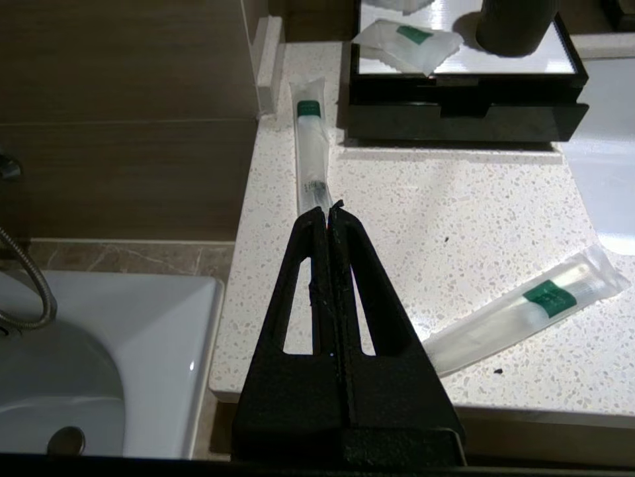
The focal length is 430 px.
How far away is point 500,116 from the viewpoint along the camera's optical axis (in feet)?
1.343

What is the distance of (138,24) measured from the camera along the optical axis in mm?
402

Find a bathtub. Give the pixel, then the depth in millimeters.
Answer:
[32, 371], 830 millimeters

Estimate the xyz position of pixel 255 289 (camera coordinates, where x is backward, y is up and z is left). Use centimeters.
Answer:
(-36.3, -4.3, 5.3)

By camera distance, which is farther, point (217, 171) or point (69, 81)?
point (217, 171)

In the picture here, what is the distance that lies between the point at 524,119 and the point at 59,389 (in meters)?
1.016

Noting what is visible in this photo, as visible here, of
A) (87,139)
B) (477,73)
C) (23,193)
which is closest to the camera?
(477,73)

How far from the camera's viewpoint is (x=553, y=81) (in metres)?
0.406

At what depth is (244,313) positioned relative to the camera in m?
0.351

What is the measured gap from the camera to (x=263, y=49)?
49.5 centimetres

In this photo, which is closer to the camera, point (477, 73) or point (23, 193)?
point (477, 73)

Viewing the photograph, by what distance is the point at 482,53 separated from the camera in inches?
16.88

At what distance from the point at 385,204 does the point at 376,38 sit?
16.3 cm

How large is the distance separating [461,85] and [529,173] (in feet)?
0.353

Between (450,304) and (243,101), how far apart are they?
1.002 ft

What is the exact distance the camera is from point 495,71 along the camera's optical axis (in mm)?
412

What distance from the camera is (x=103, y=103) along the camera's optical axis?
0.482m

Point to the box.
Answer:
[462,112]

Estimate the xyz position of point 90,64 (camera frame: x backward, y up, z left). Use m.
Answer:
(-0.439, 0.184, 0.241)
